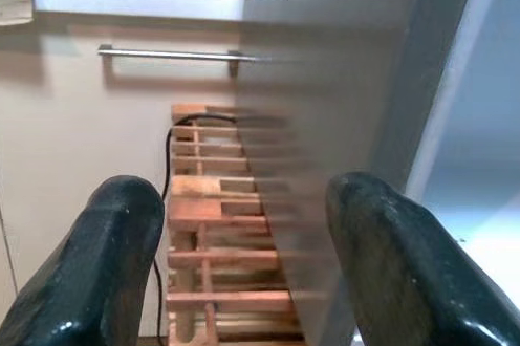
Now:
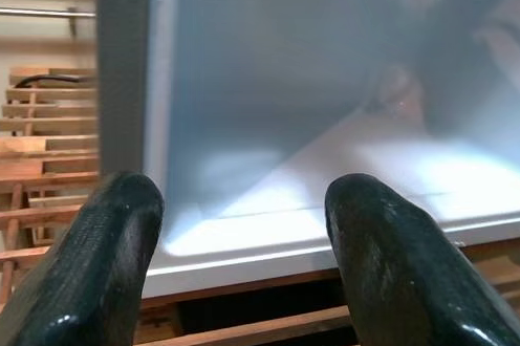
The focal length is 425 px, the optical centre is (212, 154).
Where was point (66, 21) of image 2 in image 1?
[226, 63]
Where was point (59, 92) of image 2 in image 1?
[217, 131]
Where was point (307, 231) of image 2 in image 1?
hidden
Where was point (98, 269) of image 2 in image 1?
on the gripper
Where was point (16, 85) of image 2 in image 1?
[177, 122]
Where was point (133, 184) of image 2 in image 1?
on the gripper
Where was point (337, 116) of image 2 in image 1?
[519, 175]
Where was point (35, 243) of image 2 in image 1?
[222, 284]
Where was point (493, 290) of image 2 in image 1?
on the gripper
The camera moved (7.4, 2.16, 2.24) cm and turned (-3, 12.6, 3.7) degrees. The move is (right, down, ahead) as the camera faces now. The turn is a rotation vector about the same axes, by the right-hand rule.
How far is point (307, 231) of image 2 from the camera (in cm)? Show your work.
Match in image 1: hidden, so can't triangulate
Depth ≈ 29.9 cm
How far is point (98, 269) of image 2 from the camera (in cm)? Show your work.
Match in image 1: it moves with the camera, so can't triangulate
Depth ≈ 6.3 cm
